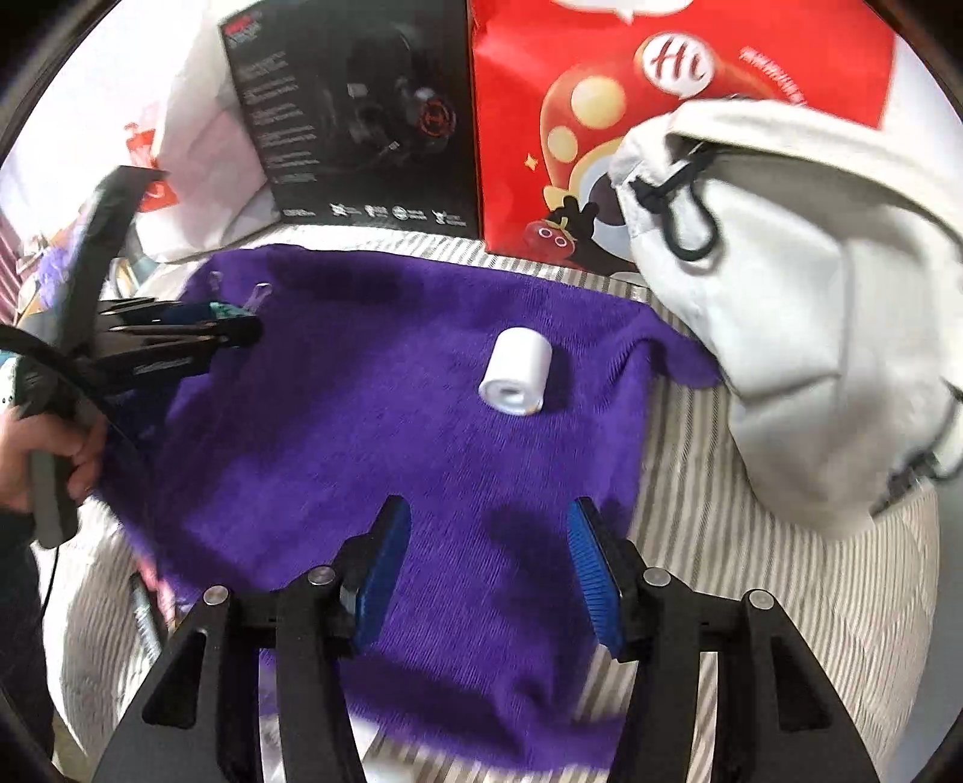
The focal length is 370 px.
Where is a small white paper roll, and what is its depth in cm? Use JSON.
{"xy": [516, 372], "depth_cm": 16.2}
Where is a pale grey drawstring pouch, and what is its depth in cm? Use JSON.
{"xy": [800, 314], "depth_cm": 9.4}
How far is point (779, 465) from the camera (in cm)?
12.9
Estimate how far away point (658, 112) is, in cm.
11.8
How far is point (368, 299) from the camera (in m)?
0.213
